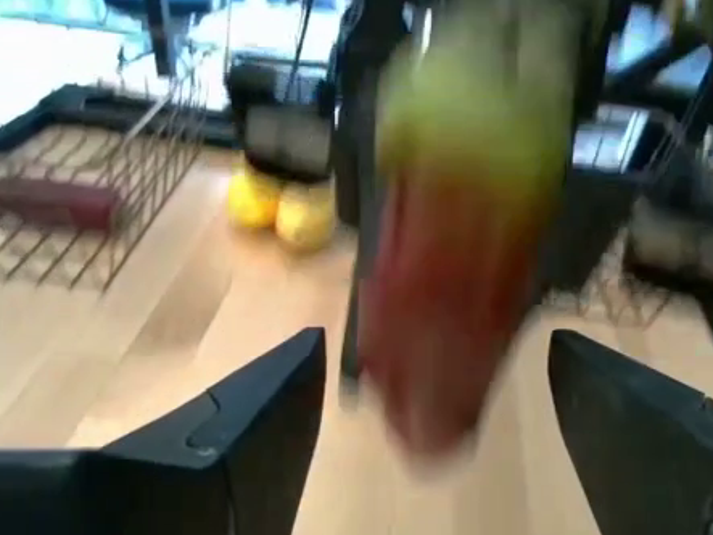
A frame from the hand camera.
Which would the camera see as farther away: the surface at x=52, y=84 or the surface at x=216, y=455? the surface at x=52, y=84
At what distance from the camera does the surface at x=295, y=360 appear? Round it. 9 cm
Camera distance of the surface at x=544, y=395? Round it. 37 cm
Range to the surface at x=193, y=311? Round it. 41 cm
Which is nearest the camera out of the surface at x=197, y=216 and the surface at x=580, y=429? the surface at x=580, y=429
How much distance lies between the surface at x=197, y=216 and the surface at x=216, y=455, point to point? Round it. 47 cm
